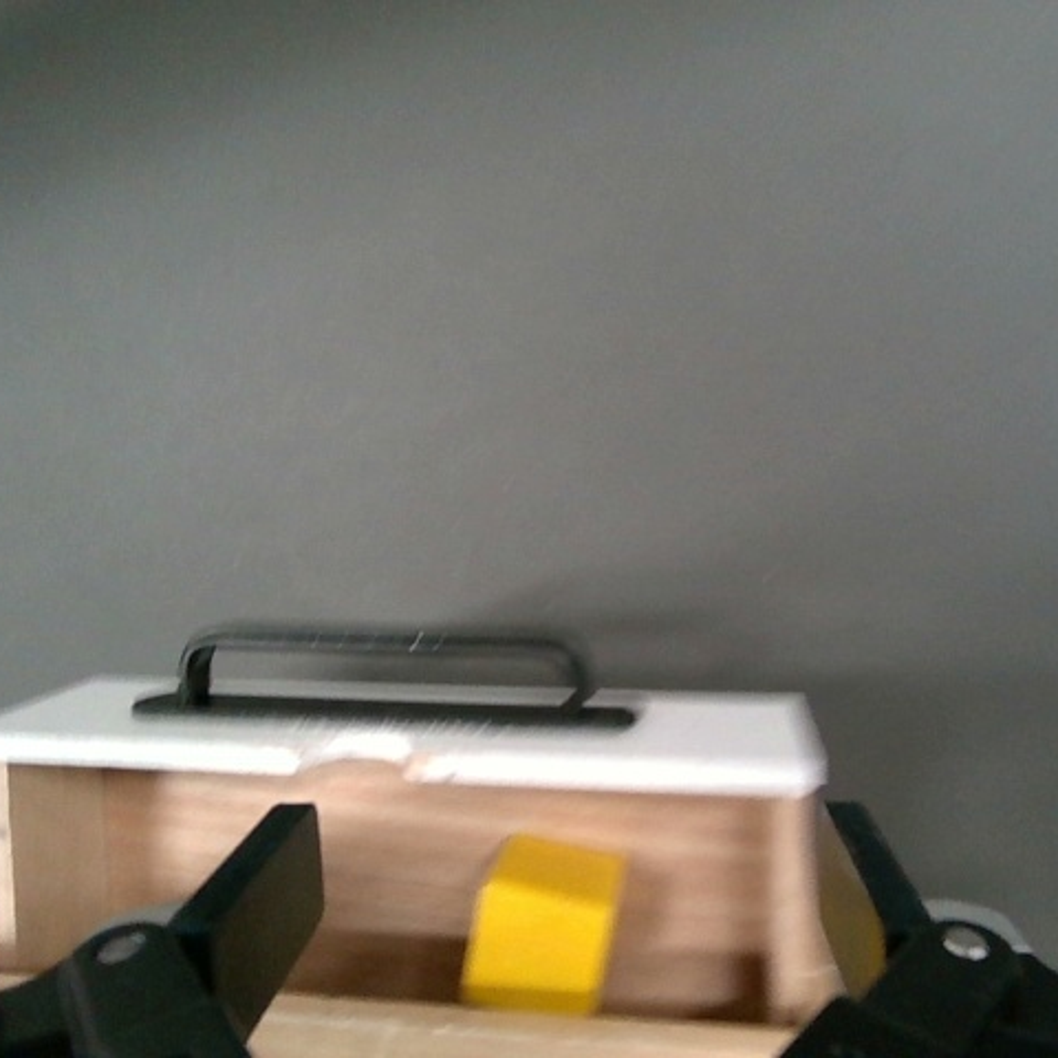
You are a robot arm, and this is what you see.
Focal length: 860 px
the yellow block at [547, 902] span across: 53 mm
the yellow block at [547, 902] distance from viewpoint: 330 mm
